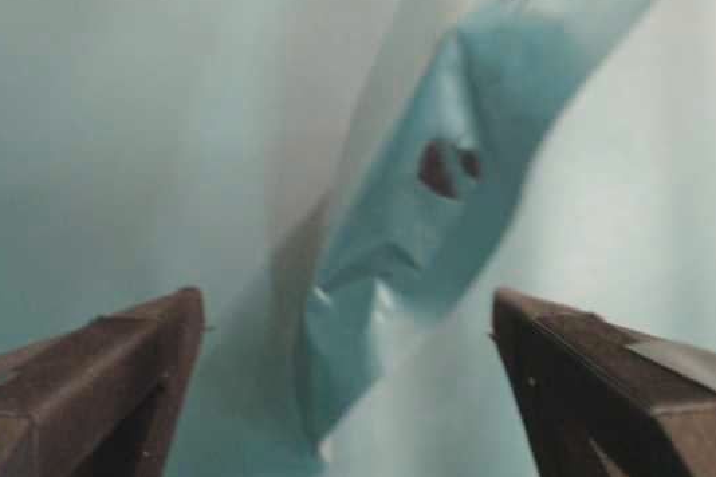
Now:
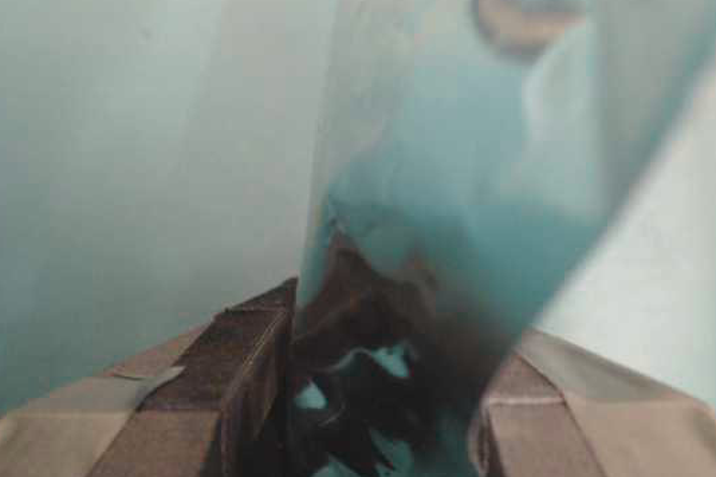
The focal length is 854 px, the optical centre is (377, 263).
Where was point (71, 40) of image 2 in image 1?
[188, 24]
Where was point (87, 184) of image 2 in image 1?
[202, 130]
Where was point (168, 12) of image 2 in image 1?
[262, 9]
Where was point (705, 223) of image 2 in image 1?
[667, 197]
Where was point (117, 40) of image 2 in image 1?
[223, 27]
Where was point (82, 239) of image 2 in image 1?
[199, 168]
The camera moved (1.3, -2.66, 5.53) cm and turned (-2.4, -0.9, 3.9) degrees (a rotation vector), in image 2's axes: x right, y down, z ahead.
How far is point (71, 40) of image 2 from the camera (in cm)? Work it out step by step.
In image 1: (188, 24)
Lens distortion: small
Corrected for the turn = (188, 24) rotated by (2.4, 0.9, -3.9) degrees = (183, -1)
Shift in x = 183 - 71 = 112 px
Pixels from centre = 183 - 377 = -194 px
Depth = (focal length * move right - pixels from centre * move ahead) / shift = (854 * 1.3 - (-194) * 5.53) / 112 = (1110.2 - (-1072.82)) / 112 = 2183.02 / 112 = 19.5 cm
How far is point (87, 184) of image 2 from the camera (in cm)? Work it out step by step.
In image 1: (202, 130)
Lens distortion: small
Corrected for the turn = (202, 130) rotated by (2.4, 0.9, -3.9) degrees = (205, 105)
Shift in x = 205 - 87 = 118 px
Pixels from centre = 205 - 377 = -172 px
Depth = (focal length * move right - pixels from centre * move ahead) / shift = (854 * 1.3 - (-172) * 5.53) / 118 = (1110.2 - (-951.16)) / 118 = 2061.36 / 118 = 17.5 cm
